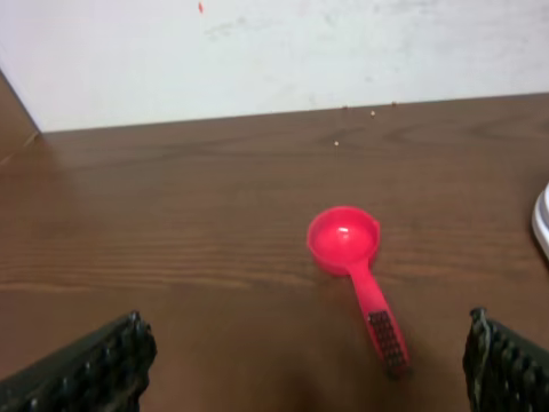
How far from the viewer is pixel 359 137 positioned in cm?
50.7

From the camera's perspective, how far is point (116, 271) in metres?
0.390

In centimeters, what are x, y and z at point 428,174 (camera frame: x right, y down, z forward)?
(18.0, -3.7, 42.0)

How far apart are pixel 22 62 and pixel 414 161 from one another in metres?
0.618

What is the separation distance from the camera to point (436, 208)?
374mm

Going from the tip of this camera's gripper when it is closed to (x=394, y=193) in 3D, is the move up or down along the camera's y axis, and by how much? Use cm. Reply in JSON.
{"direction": "up", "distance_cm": 4.7}

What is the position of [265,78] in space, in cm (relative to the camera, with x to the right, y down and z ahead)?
(-1.2, -19.8, 58.1)

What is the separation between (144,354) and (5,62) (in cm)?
70.6

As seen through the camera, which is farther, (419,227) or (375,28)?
(375,28)

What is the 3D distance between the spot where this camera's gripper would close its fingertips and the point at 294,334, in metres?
0.212

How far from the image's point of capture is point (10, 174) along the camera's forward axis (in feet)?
1.962

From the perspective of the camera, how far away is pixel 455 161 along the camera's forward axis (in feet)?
1.404

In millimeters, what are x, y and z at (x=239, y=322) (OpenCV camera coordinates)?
(-28, 97, 314)

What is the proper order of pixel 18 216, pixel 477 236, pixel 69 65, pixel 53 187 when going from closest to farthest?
pixel 477 236, pixel 18 216, pixel 53 187, pixel 69 65

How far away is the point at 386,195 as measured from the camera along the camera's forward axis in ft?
1.328

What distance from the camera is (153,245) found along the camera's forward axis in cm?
41.0

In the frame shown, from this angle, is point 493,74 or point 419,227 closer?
point 419,227

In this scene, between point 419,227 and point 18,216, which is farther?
point 18,216

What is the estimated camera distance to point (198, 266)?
375 mm

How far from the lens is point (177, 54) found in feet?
1.893

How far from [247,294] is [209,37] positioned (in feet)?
1.308

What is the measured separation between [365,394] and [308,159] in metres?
0.306

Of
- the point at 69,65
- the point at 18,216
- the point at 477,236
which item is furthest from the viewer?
the point at 69,65

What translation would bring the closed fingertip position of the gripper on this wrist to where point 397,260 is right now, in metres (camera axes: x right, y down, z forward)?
(0.104, 0.016, 0.237)

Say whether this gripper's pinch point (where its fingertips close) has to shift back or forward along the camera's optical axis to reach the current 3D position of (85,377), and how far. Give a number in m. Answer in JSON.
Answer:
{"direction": "back", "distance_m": 0.020}

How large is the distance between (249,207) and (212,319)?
147 millimetres

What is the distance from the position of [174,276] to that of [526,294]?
31.2cm
